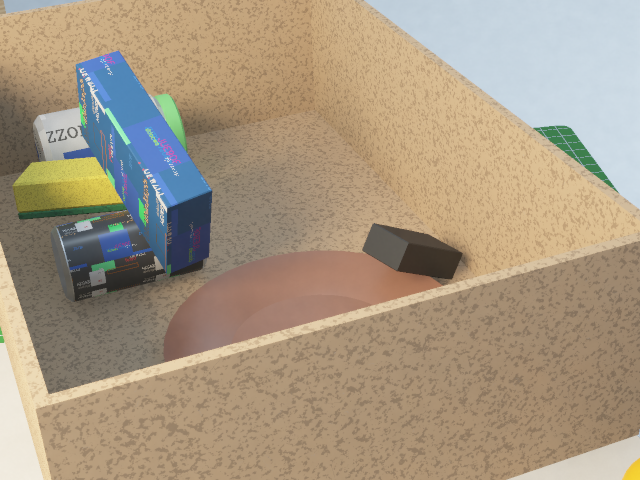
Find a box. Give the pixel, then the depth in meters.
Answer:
[144,162], 0.853 meters

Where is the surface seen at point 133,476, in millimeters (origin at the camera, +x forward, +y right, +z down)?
(629, -106, 134)

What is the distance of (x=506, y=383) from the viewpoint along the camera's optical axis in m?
0.712

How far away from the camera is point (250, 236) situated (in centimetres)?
103.2

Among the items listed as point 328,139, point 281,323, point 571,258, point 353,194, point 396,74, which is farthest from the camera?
point 328,139

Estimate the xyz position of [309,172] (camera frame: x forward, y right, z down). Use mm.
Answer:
(1132, -11, -69)

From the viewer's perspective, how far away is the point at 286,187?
110.7cm

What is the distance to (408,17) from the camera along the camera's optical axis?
11.355 feet

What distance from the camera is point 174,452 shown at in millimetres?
632

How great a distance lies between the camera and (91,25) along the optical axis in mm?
1108

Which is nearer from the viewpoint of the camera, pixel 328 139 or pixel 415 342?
pixel 415 342

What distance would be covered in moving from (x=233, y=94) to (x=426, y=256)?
14.90 inches

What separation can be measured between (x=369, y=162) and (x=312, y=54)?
16.1cm

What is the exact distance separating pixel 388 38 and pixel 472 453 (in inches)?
17.10

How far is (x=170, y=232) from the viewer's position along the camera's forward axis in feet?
2.815

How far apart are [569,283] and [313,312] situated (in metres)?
0.283

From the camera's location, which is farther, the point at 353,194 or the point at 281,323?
the point at 353,194

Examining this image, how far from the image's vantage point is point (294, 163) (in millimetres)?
1149
